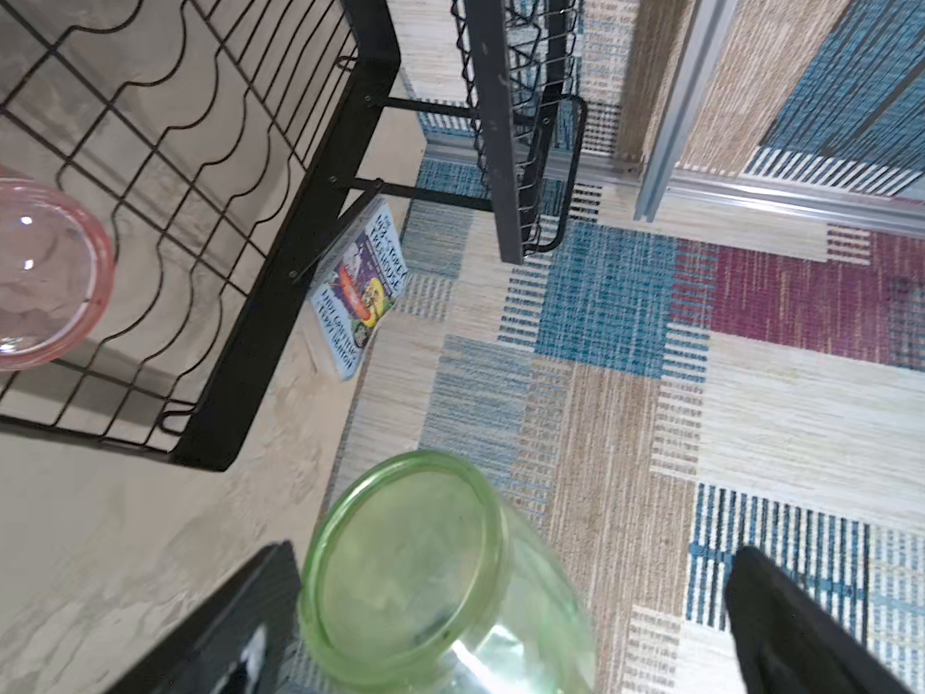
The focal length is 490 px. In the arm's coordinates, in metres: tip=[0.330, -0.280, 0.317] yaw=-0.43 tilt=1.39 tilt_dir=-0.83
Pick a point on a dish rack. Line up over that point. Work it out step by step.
Dish rack: at (134, 32)
Where the gripper would land: left of the picture
Gap right in the picture: about 0.233 m
Gap up in the picture: about -0.021 m
Picture right, in the arm's axes = (cos(yaw), sin(yaw)) = (cos(-0.43), sin(-0.43)) = (0.909, -0.417)
Picture up, in the arm's axes = (-sin(yaw), cos(yaw)) = (0.417, 0.909)
Move = gap right * picture right + gap up * picture up = 0.233 * (0.909, -0.417) + (-0.021) * (0.417, 0.909) = (0.203, -0.116) m
New position = tip + move = (0.330, -0.280) + (0.203, -0.116) = (0.533, -0.396) m
Length of the move = sqrt(0.203^2 + (-0.116)^2) = 0.234 m
Lined up already (within 0.02 m)? 0.234 >= 0.02, so no
